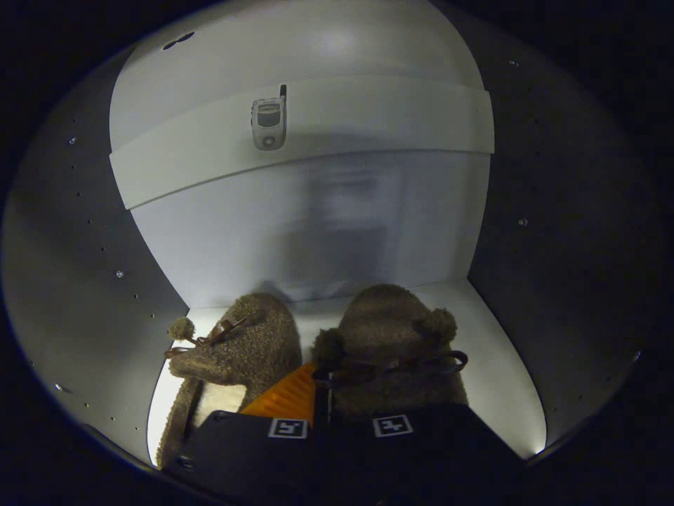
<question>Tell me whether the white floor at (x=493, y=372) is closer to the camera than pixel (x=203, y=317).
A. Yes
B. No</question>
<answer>A.</answer>
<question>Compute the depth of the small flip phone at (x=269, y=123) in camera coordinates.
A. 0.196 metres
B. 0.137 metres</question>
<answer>B.</answer>
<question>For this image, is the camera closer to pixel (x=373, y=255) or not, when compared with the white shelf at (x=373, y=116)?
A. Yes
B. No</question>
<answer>B.</answer>
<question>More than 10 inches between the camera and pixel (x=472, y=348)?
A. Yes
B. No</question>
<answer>B.</answer>
